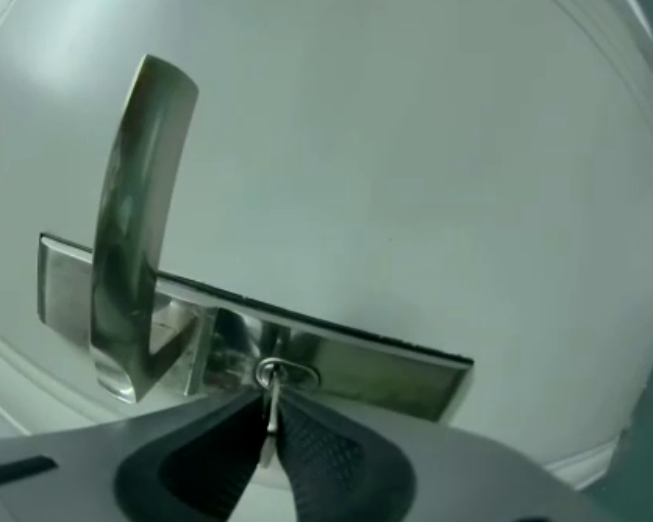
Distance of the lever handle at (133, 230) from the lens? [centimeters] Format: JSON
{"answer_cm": 6.2}
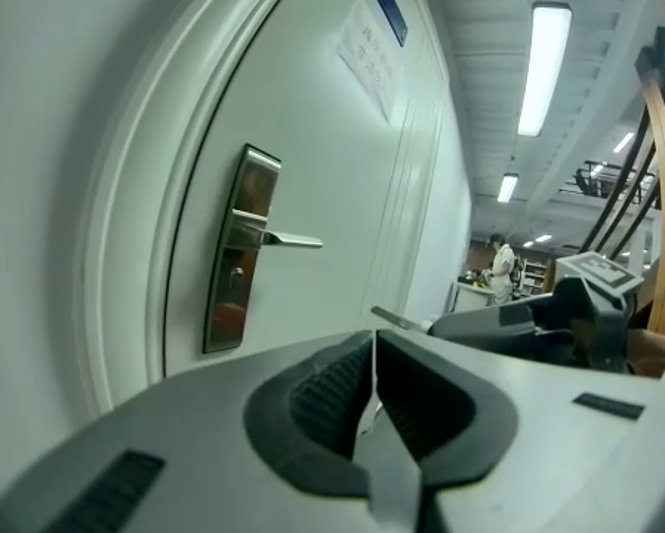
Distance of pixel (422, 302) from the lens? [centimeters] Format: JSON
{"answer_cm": 159.3}
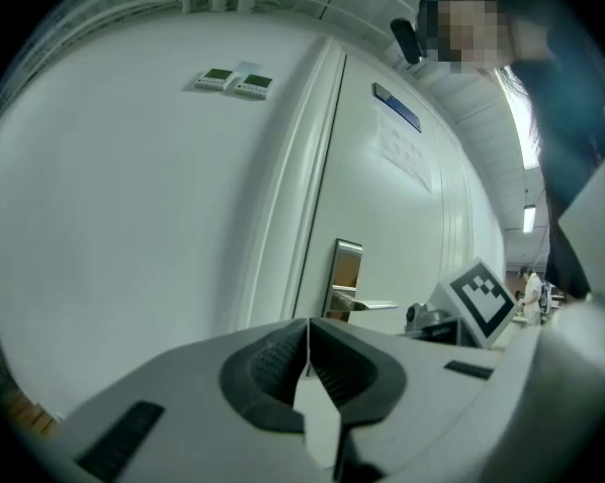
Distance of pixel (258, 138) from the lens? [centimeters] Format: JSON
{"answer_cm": 27.9}
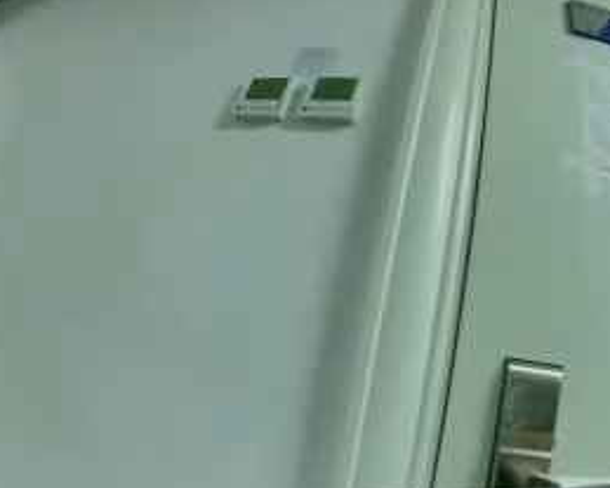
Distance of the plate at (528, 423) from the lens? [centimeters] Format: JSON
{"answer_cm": 29.3}
